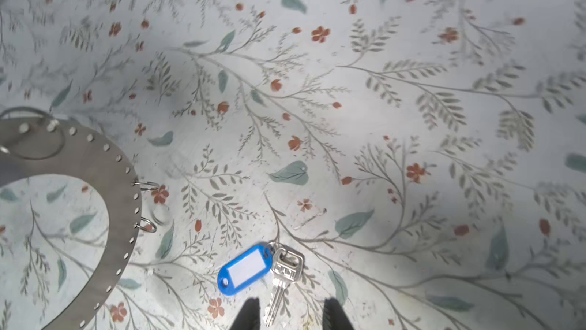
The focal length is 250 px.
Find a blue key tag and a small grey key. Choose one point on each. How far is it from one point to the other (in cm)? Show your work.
Blue key tag: at (252, 264), depth ≈ 19.0 cm
Small grey key: at (286, 270), depth ≈ 18.6 cm
Offset in the image plane ≈ 2.7 cm
Depth offset = 19.0 - 18.6 = 0.4 cm
Distance = √(offset in the image plane² + depth offset²) = √(2.7² + 0.4²) = 2.7 cm
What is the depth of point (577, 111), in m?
0.174
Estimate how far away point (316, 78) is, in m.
0.219
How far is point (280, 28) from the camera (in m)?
0.238
